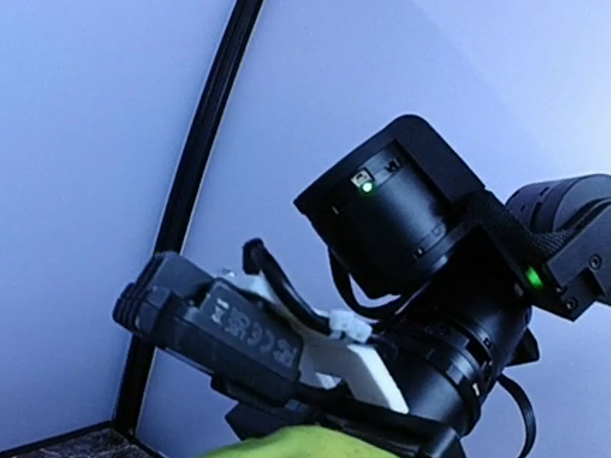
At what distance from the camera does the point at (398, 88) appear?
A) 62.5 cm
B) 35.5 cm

A) 62.5 cm

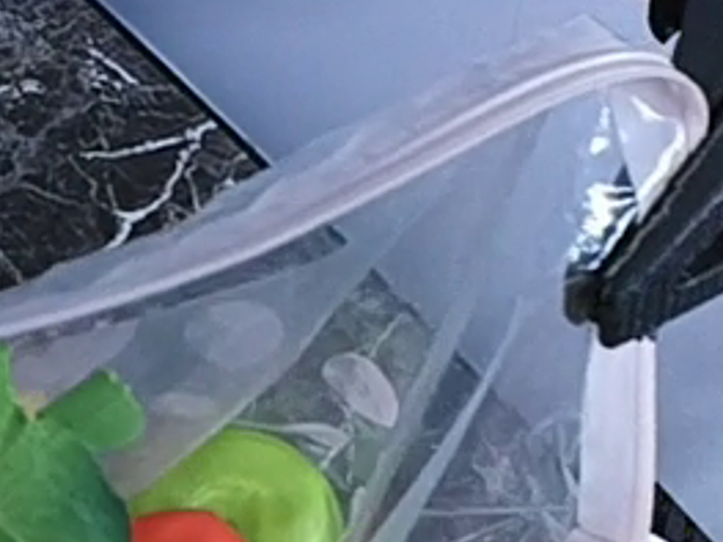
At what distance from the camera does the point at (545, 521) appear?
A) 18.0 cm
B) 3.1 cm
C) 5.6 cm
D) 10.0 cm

A) 18.0 cm

